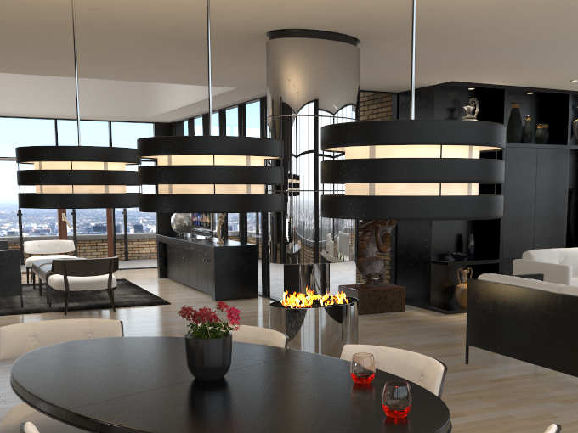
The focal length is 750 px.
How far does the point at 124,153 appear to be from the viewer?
3.33 meters

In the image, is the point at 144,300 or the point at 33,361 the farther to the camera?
the point at 144,300

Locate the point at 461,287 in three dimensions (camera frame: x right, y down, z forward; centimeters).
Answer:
(213, 87, 910)

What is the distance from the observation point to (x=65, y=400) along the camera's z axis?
260 cm

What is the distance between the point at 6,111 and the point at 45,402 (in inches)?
439

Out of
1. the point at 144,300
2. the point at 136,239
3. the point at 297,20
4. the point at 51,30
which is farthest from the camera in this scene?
the point at 136,239

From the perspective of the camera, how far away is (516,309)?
5736 millimetres

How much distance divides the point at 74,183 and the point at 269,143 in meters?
0.98

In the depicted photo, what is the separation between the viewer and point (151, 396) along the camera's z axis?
2.64 m

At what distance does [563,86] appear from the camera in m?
9.15

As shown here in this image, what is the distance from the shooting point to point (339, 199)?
2.08 metres

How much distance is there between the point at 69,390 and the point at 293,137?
3644 mm

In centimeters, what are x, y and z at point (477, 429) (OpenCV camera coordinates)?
(118, 133, 456)

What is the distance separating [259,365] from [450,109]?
6727mm

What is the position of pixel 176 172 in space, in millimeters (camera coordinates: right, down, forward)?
(-381, -145, 2599)

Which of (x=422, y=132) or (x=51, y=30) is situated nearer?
(x=422, y=132)

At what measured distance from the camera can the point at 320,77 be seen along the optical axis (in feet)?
19.9

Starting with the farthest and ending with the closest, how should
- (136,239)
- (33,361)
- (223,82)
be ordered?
(136,239) → (223,82) → (33,361)

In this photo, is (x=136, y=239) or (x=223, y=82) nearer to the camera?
(x=223, y=82)

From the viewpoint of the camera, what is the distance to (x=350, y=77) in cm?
628

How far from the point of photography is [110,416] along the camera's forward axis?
241cm

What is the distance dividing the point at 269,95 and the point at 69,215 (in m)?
8.56

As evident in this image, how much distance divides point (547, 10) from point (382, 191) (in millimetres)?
3876
